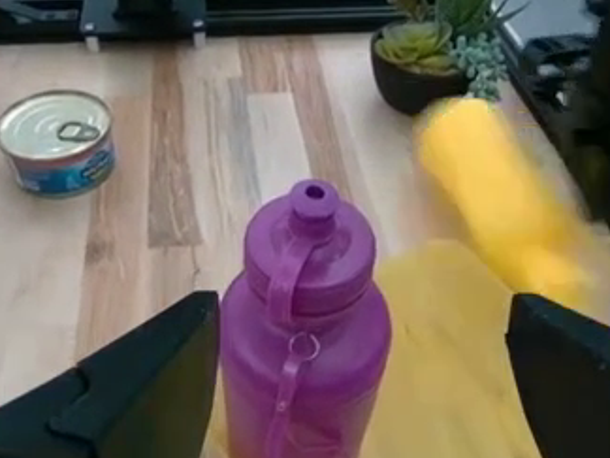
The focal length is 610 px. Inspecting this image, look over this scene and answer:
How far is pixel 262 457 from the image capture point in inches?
10.42

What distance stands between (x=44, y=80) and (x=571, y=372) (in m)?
0.594

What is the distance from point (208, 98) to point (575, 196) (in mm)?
337

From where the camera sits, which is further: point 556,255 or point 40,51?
point 40,51

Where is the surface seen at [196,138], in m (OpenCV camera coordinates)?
(-0.094, -0.079, 0.534)

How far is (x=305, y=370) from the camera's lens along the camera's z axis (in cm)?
22.8

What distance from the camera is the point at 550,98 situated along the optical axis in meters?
0.576

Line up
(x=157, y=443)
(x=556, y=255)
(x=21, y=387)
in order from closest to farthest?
(x=157, y=443) → (x=21, y=387) → (x=556, y=255)

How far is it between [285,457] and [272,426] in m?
0.020

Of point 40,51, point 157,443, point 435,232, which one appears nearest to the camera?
point 157,443

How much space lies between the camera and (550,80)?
0.575 metres

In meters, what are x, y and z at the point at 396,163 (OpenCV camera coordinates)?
(0.079, -0.057, 0.526)

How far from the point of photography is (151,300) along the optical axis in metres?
0.416

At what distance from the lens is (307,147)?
53.3 centimetres

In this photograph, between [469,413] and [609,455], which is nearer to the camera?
[609,455]

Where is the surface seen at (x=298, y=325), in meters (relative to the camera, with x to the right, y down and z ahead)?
(-0.002, 0.034, 0.218)

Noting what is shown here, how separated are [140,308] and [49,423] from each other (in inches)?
14.21

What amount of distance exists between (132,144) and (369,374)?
355 mm

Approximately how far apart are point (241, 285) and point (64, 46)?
0.477 m

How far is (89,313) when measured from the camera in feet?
1.331

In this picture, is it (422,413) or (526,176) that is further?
(526,176)

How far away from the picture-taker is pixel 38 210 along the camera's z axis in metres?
0.466

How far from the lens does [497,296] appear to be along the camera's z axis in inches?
16.93
